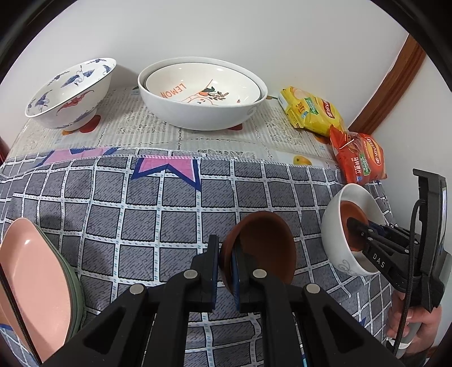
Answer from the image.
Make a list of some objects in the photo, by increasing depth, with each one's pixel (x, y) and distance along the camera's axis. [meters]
white bowl: [335, 246], 0.154 m
white bowl: [192, 116], 0.183 m
red chip bag: [359, 157], 0.233 m
yellow chip bag: [303, 109], 0.269 m
white bowl: [199, 83], 0.278 m

